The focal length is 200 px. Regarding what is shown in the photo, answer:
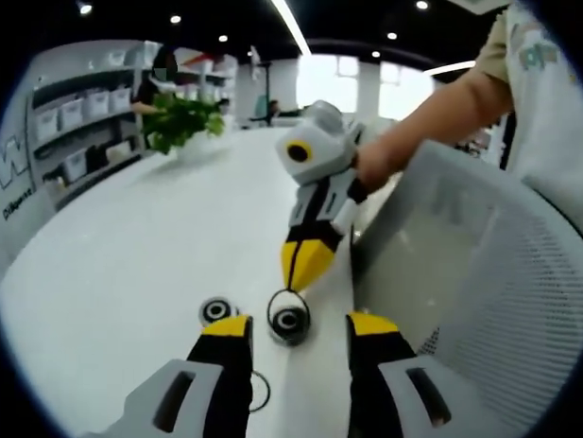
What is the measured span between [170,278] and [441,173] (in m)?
0.368

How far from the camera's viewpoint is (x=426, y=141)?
0.651 feet

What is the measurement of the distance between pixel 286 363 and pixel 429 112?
0.343 meters

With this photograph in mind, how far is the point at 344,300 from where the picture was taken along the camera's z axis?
0.706 feet

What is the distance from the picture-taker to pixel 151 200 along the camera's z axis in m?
0.455

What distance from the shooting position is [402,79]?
361.5 centimetres

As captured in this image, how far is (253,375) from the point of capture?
140 millimetres

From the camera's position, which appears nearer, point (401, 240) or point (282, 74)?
point (401, 240)

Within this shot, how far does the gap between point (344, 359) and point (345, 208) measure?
145 millimetres

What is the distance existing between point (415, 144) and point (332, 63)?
5.193m

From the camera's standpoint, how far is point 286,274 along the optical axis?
0.176 m

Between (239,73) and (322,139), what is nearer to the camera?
(322,139)

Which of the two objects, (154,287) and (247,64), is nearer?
(154,287)

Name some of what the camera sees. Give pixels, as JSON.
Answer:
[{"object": "thin rubber ring", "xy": [272, 303]}, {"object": "loose ring", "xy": [263, 389]}, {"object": "grey mesh chair", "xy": [459, 266]}]

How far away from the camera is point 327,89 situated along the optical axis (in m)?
4.072

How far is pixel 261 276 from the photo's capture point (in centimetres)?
24.8

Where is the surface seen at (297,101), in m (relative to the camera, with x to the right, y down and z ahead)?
(0.124, -2.816, 4.247)

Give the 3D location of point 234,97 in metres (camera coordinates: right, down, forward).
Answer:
(-1.357, -2.878, 4.027)
